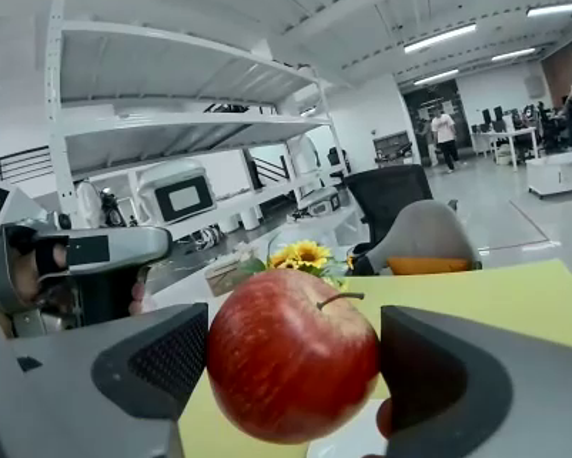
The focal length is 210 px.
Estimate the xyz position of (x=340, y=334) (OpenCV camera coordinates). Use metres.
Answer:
(0.019, 0.039, 0.075)

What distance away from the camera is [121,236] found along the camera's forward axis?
0.140 m

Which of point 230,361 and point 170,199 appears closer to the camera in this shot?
point 230,361

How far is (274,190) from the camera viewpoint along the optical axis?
3.776 feet

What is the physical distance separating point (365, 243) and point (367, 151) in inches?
147.43

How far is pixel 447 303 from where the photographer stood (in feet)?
1.197

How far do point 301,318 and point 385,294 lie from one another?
0.470 m

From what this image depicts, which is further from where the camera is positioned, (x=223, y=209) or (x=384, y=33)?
(x=384, y=33)

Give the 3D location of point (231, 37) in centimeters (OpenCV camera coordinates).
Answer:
(-57.0, -192.5, 166.3)

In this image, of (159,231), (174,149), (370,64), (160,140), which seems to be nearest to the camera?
(159,231)

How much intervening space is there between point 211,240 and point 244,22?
3215mm

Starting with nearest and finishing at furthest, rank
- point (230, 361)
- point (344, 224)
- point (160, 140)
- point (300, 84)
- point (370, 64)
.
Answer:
1. point (230, 361)
2. point (160, 140)
3. point (300, 84)
4. point (344, 224)
5. point (370, 64)

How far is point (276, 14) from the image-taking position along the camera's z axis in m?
1.745

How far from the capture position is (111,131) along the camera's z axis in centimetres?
56.8

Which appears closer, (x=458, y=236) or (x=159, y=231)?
(x=159, y=231)

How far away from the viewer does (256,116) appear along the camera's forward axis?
1.062 meters

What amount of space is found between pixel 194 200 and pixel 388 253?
917mm

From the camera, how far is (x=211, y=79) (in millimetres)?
1199

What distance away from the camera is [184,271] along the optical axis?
2899 mm

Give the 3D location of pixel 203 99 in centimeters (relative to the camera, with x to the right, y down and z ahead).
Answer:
(-66.6, -101.4, 146.1)

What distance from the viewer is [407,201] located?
105.8 centimetres

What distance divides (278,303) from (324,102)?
7.043ft

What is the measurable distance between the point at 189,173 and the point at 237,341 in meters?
0.929
